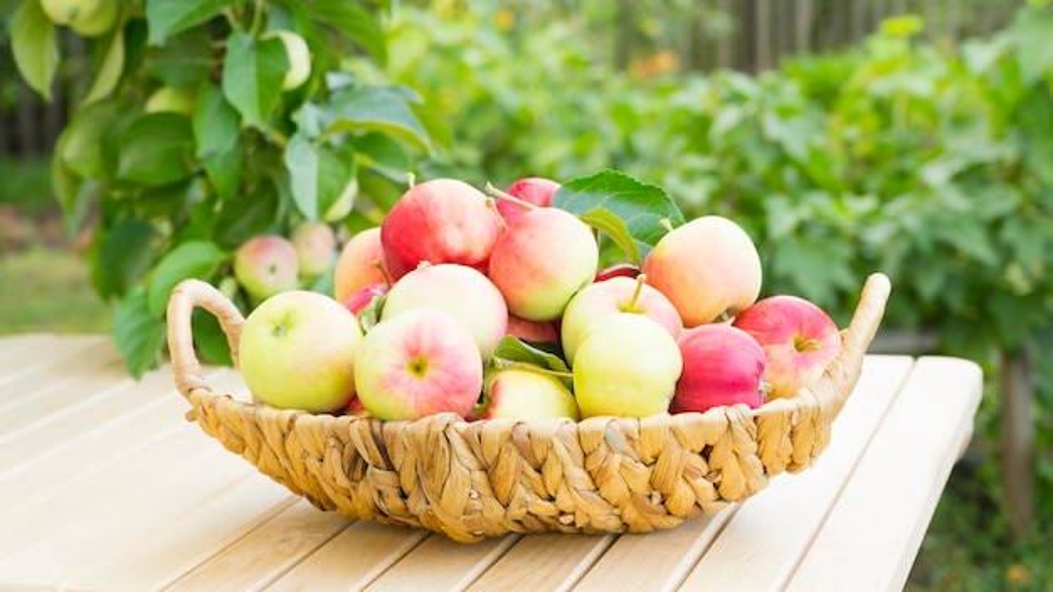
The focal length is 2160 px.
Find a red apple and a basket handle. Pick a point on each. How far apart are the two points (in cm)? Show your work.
Red apple: at (418, 367), depth ≈ 111.9 cm
Basket handle: at (858, 338), depth ≈ 116.3 cm
Offset across the image ≈ 23.6 cm
Depth offset = 116.3 − 111.9 = 4.4 cm
Total distance = √(offset across the image² + depth offset²) = √(23.6² + 4.4²) = 24.0 cm
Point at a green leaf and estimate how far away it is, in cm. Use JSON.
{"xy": [621, 204], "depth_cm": 126.0}
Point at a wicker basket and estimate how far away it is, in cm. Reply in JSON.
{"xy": [517, 451], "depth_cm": 109.5}
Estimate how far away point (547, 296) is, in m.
1.186
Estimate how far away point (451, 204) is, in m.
1.197
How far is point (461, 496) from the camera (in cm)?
111.1
